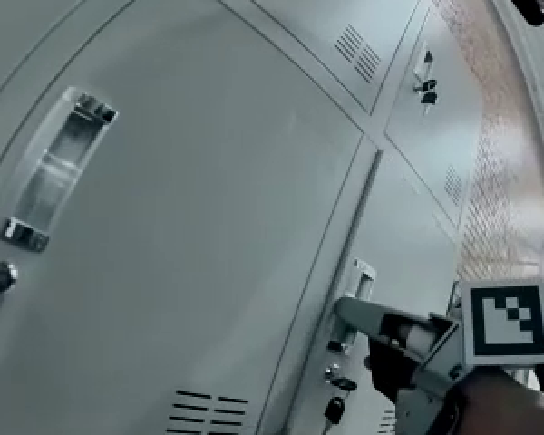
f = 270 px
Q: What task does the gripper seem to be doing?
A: It seems to be pulling a locker door by its handle.
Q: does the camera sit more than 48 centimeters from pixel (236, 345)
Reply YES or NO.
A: NO
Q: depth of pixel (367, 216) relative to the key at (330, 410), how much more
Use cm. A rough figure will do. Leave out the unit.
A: 7
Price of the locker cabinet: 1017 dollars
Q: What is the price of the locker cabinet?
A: 1017 dollars
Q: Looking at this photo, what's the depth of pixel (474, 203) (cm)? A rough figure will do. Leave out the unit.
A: 150
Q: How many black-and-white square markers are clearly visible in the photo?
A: One
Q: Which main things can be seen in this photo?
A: Metal lockers, handles, keys, vents, a gripper and a square marker
